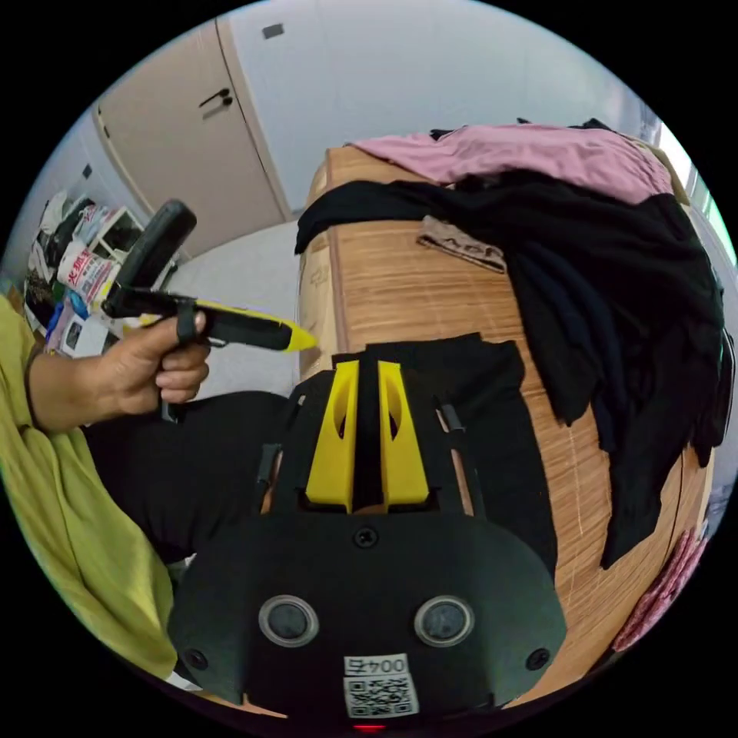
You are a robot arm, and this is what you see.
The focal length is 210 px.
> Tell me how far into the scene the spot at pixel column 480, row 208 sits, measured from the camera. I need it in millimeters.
269 millimeters
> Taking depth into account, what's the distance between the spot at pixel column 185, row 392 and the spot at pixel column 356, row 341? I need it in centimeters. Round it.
21 centimeters
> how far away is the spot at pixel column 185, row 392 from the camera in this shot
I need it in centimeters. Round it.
18 centimeters
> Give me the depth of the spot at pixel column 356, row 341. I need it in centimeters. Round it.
26 centimeters
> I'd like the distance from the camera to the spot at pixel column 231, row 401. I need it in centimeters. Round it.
26 centimeters
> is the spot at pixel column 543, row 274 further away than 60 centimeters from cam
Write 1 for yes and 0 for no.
0
